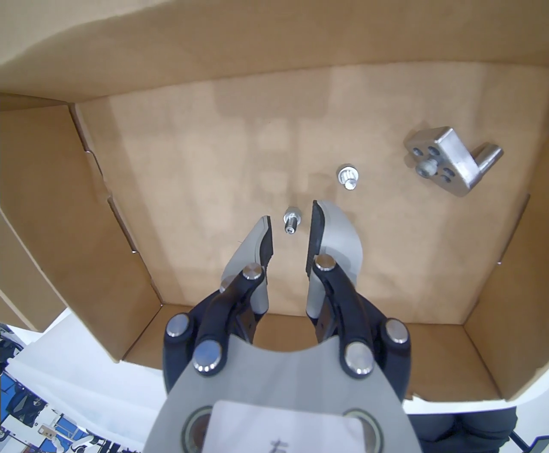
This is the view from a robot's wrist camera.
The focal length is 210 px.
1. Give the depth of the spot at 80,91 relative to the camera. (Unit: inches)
It's about 4.4 inches away.
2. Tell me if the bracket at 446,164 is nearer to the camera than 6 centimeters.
no
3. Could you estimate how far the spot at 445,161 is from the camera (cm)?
Close to 10.2 centimeters.
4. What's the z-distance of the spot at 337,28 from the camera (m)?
0.074 meters from the camera.
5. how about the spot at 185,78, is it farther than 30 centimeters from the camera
no
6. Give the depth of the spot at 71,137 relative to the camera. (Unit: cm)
Maybe 12.9 centimeters.
